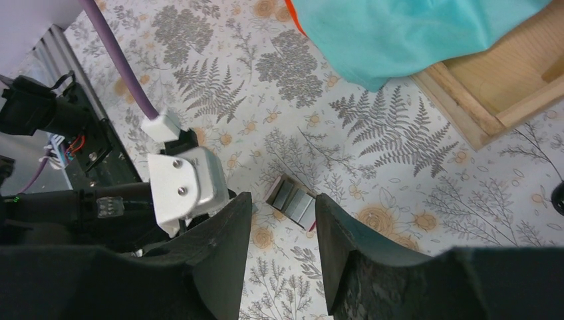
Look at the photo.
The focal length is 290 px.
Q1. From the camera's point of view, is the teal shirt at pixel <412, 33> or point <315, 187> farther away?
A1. Point <315, 187>, by depth.

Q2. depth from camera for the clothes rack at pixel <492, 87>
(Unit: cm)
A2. Roughly 31.3 cm.

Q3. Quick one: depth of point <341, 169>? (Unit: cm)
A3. Maybe 36.0 cm.

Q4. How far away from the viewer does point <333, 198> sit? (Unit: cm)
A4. 35.6 cm, roughly.

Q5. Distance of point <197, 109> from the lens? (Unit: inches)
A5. Around 18.1 in.

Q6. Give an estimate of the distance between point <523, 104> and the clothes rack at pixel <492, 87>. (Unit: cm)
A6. Around 6.0 cm.

